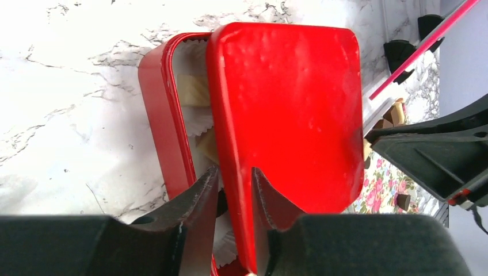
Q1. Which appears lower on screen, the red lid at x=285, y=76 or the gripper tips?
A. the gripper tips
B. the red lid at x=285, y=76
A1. A. the gripper tips

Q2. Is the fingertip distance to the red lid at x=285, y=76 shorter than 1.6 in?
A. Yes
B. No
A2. B. No

